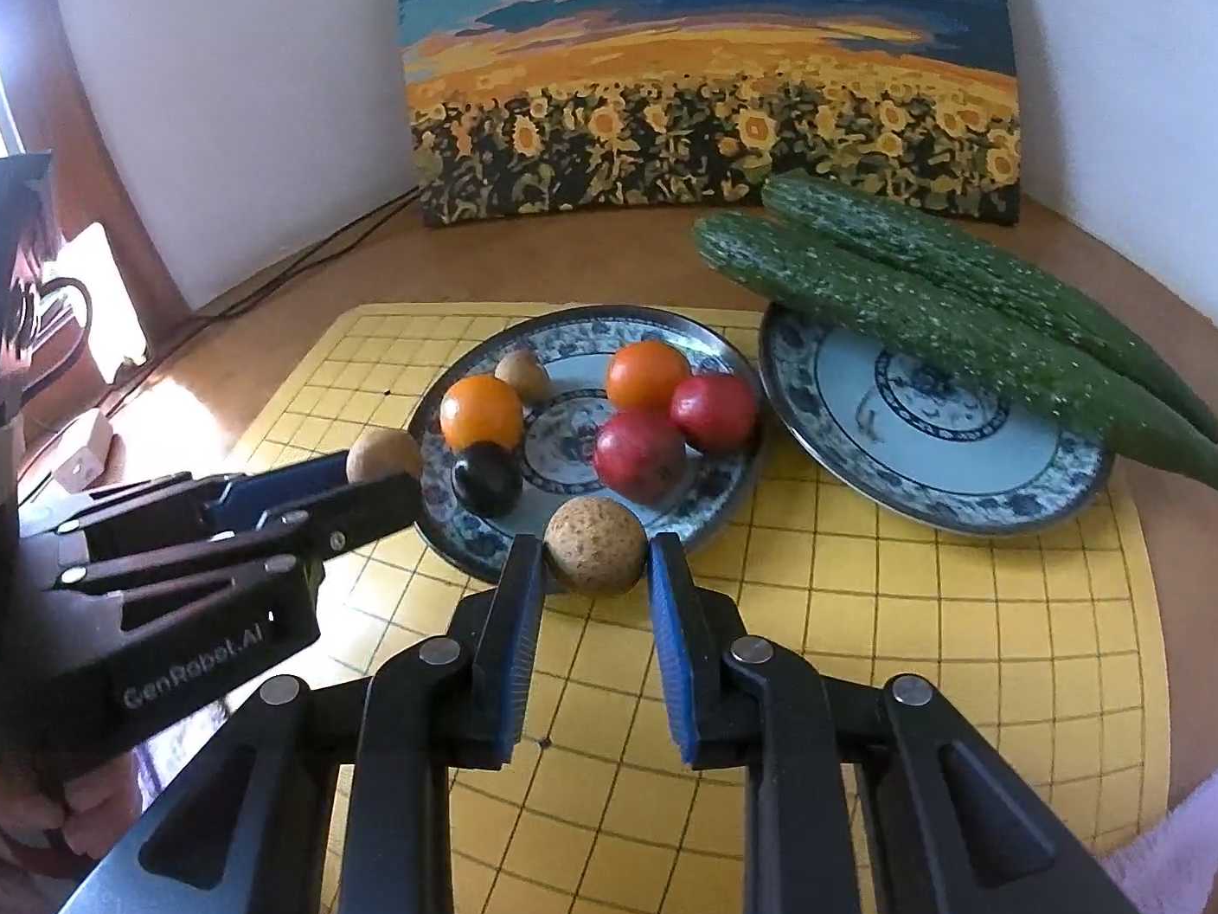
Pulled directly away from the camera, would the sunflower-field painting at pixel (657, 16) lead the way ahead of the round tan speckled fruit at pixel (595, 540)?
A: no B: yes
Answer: B: yes
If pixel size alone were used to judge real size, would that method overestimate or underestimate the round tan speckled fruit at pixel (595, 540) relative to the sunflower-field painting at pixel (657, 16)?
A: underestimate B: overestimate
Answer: B: overestimate
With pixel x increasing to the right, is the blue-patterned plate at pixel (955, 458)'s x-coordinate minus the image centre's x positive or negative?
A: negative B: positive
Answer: B: positive
